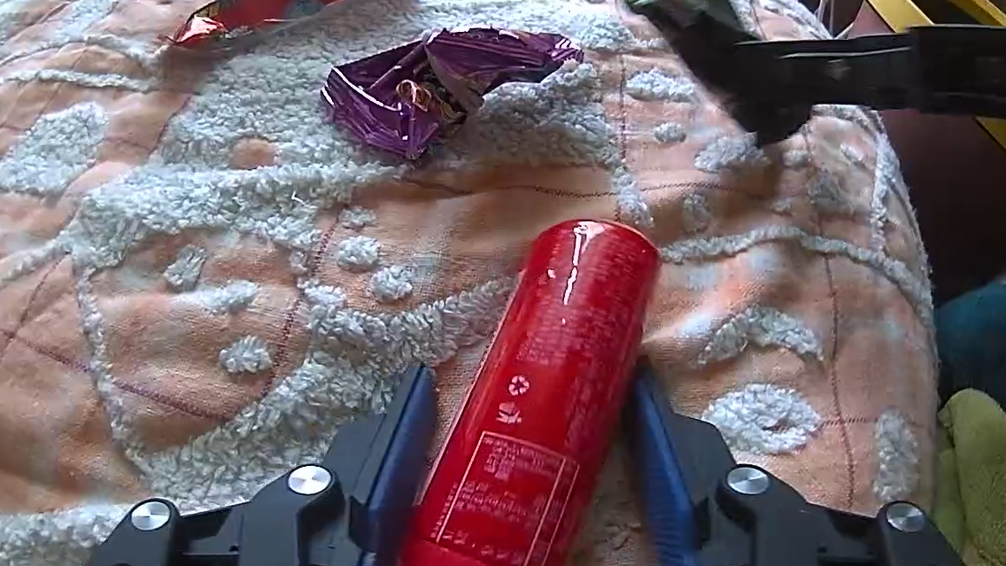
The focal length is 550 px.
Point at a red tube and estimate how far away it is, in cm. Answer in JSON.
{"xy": [532, 439], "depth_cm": 9.1}
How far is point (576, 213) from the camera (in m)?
0.15
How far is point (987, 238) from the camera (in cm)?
22.7
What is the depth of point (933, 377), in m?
0.14
